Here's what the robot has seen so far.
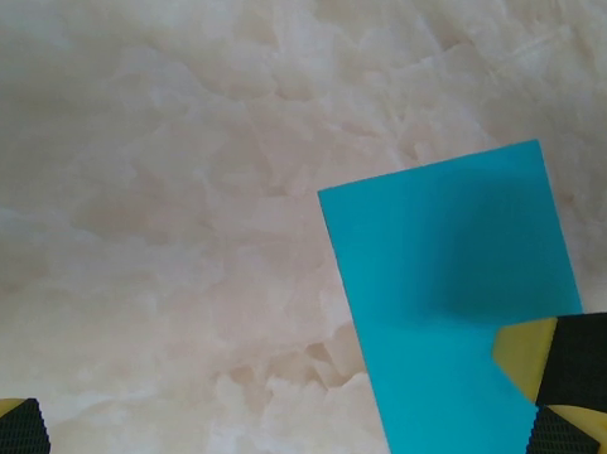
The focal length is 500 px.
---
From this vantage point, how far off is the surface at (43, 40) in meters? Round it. roughly 0.17 metres
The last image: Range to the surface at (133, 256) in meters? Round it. roughly 0.17 metres
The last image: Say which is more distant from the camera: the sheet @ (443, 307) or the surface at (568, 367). the sheet @ (443, 307)
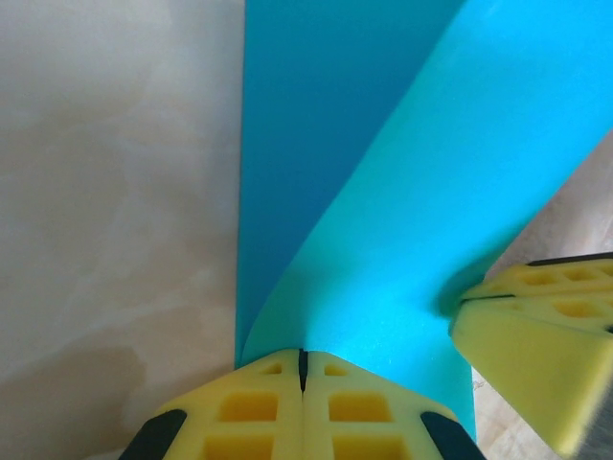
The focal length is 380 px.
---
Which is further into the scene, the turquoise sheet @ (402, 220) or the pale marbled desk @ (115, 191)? the turquoise sheet
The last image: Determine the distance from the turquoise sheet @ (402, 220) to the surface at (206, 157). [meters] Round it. roughly 0.05 metres
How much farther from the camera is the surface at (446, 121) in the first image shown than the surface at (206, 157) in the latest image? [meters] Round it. 0.22 metres
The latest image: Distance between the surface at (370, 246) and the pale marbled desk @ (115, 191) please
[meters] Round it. roughly 0.06 metres
